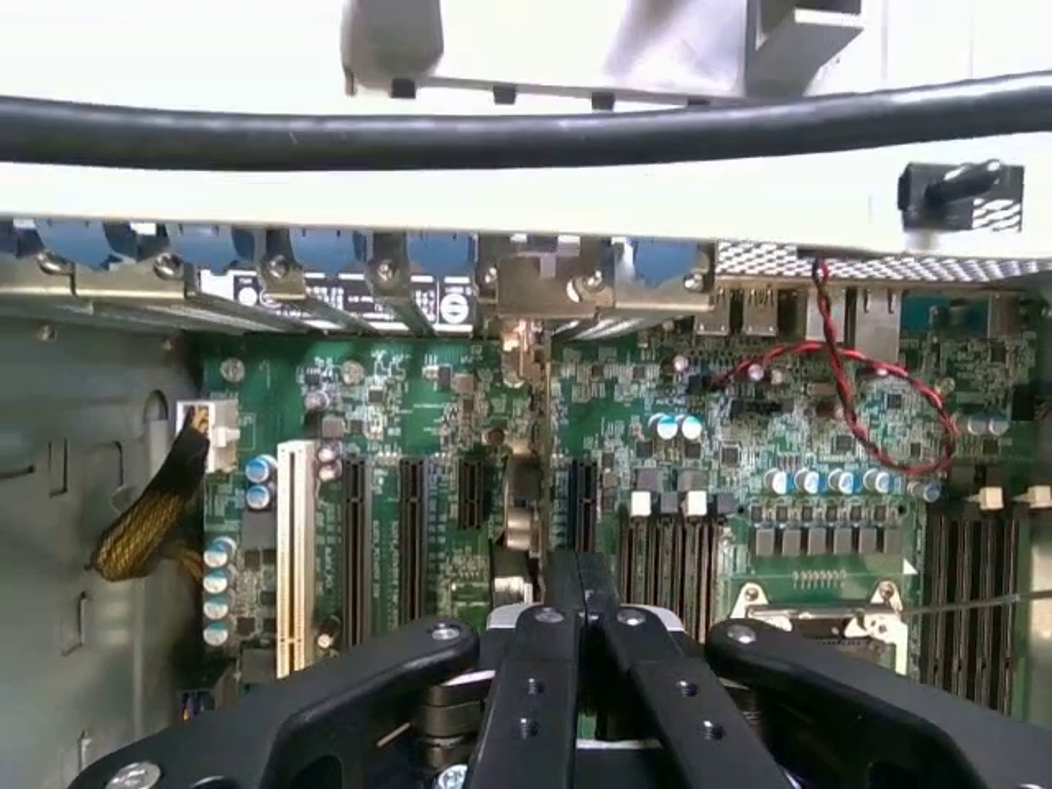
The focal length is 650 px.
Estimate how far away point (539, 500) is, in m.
0.189
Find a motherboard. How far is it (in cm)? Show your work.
Position in the image: (406, 480)
Endpoints: (206, 492), (1025, 490)
Span in the image = √((1025 − 206)² + (492 − 490)²) = 819 px
Physical span ≈ 31.1 cm
Depth = focal length × physical span ÷ span in the image = 650 × 31.1 ÷ 819 = 24.7 cm
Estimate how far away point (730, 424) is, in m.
0.246
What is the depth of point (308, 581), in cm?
22.6
